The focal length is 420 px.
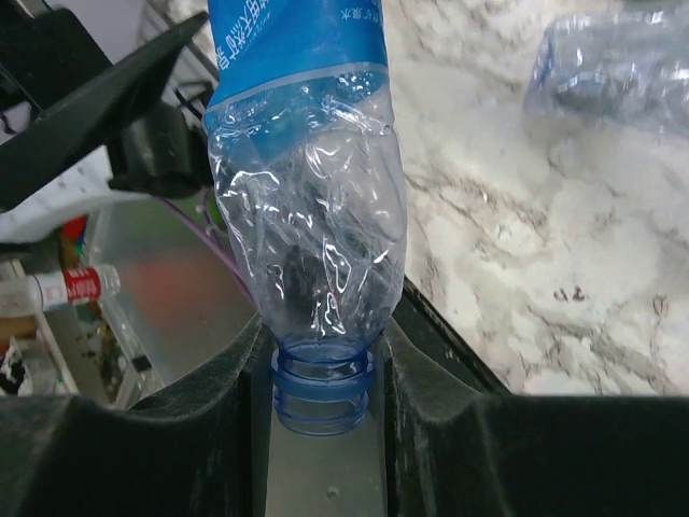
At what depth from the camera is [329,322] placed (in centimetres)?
10.9

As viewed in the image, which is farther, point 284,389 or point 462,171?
point 462,171

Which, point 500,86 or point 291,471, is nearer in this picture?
point 500,86

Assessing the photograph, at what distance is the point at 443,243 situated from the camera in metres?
0.351

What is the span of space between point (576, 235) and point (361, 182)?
9.34 inches

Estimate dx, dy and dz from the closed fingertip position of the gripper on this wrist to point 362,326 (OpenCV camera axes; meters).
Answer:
(0.010, -0.002, -0.038)

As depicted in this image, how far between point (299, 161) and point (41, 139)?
0.145 meters

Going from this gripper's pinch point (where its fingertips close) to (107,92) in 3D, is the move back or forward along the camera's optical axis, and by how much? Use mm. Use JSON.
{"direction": "forward", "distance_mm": 32}

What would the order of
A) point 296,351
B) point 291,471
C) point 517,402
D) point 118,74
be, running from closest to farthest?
1. point 517,402
2. point 296,351
3. point 118,74
4. point 291,471

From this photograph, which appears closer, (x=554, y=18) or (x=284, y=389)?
(x=284, y=389)

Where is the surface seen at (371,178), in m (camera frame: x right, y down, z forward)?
(0.006, -0.021, 0.104)

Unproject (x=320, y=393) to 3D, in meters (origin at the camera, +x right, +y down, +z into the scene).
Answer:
(-0.007, 0.035, 0.113)

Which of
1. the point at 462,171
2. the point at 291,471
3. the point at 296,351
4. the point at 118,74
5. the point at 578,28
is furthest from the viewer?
the point at 291,471

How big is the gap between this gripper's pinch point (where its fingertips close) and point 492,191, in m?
0.216

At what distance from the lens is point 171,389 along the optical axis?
8.1cm

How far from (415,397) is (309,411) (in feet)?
0.173

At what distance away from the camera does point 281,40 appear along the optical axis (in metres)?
0.100

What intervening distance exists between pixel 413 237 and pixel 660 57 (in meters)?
0.202

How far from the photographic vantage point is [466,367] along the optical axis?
35.5cm

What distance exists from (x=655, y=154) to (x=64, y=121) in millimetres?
316

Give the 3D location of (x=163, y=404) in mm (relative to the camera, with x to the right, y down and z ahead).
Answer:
(-30, 23, 68)

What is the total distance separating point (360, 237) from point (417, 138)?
0.883 feet

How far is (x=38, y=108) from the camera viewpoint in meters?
0.197

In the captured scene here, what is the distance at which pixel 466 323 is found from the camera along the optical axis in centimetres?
34.9

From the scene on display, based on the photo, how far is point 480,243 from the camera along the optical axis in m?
0.330

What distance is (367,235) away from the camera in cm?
10.5

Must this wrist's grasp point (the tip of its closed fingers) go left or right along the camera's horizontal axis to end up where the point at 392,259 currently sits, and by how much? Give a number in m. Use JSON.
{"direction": "right", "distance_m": 0.017}
